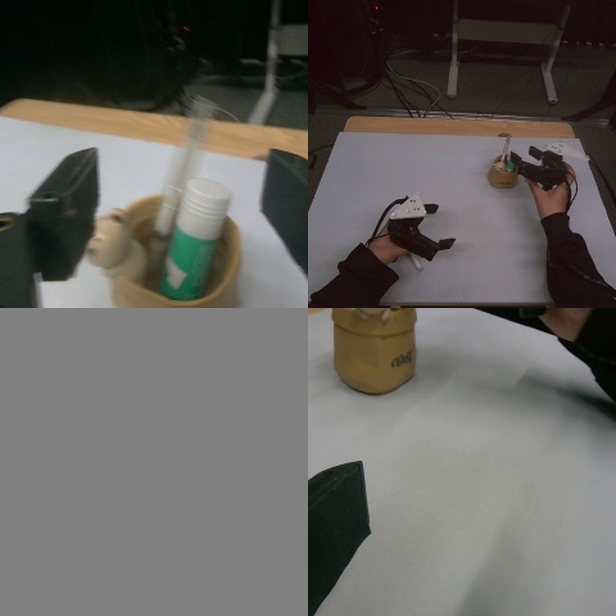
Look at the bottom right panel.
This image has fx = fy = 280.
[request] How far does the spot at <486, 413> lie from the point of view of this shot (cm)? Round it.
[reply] 29 centimetres.
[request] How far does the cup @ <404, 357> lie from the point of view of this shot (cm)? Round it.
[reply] 28 centimetres.
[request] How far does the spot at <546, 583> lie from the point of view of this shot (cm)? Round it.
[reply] 17 centimetres.
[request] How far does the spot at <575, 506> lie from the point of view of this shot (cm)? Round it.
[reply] 22 centimetres.
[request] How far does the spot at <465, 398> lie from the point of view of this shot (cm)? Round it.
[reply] 30 centimetres.
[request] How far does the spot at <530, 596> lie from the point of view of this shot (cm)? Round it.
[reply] 17 centimetres.
